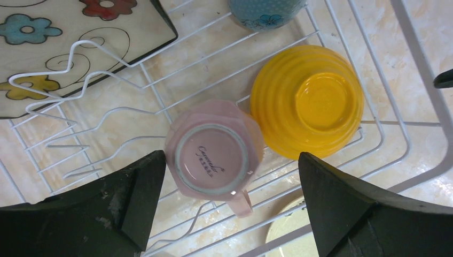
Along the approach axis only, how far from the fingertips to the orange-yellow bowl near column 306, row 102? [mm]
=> 72 mm
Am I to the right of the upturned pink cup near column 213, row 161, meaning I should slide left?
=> yes
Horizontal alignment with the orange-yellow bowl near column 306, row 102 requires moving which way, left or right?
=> right
